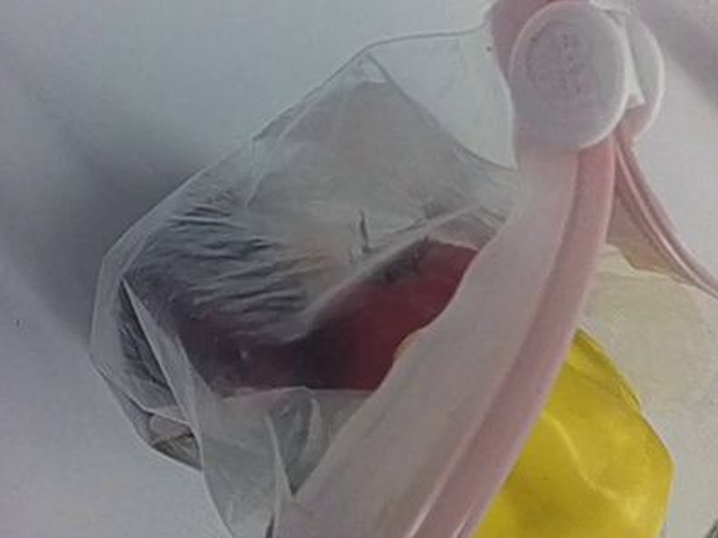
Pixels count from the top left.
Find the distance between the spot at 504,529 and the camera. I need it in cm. 16.5 centimetres.
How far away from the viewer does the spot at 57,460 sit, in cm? 31.7 centimetres.
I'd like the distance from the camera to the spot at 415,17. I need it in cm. 40.1 centimetres.
